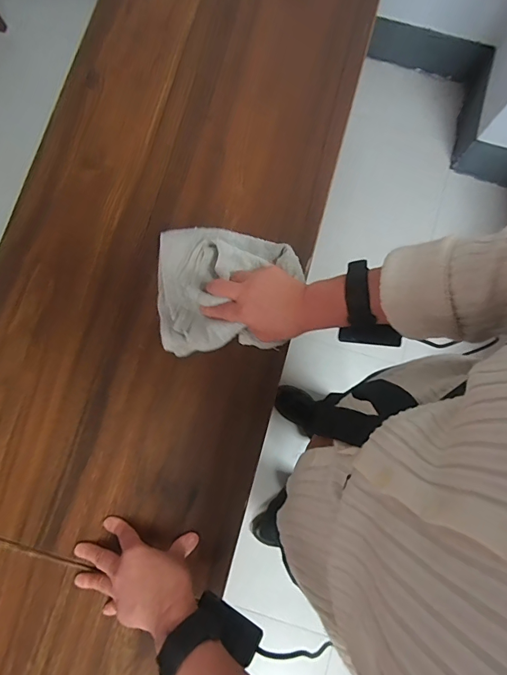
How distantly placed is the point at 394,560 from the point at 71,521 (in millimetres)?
401

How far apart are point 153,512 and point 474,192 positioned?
1.368 m

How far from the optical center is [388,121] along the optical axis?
4.371ft

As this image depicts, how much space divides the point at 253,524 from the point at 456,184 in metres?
1.229

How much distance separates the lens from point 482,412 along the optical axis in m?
0.224

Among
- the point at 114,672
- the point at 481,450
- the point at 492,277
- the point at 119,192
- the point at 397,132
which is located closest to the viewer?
the point at 481,450

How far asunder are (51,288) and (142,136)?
0.815 ft

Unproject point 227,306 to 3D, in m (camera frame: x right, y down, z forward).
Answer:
(-0.031, -0.037, 0.474)

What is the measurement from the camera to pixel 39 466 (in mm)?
490

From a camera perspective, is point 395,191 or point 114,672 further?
point 395,191

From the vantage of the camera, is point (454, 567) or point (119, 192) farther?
point (119, 192)

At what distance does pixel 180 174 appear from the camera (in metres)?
0.566

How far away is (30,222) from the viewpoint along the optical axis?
537mm

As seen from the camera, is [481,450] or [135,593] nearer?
[481,450]

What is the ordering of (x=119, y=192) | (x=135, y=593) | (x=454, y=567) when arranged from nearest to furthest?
(x=454, y=567) → (x=135, y=593) → (x=119, y=192)

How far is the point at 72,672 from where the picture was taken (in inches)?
17.69

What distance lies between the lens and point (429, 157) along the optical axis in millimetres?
1326

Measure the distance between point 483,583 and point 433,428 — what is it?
0.344 ft

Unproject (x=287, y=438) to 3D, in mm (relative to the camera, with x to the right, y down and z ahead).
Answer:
(99, 294, 1189)

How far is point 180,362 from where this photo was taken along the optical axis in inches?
20.76

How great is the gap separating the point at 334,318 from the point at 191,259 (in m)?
0.200

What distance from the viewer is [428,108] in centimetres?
134.4

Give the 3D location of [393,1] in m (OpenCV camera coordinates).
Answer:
(0.405, -0.974, 1.172)
